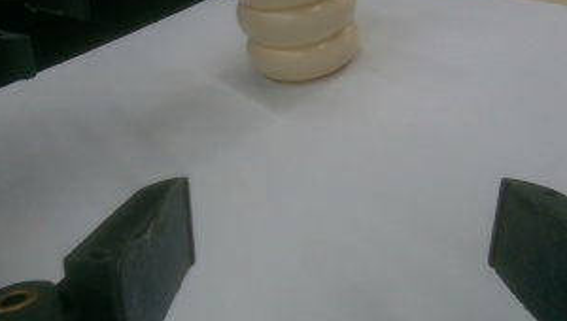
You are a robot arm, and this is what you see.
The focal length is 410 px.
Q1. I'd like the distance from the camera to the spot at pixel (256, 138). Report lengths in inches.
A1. 12.2

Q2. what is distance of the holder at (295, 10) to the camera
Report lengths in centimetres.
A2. 31.7

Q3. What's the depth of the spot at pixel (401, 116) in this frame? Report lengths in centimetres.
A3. 29.8

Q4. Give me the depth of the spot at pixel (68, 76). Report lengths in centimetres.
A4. 45.1

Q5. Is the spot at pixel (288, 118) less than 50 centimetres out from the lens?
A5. yes

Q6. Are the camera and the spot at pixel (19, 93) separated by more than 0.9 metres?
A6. no

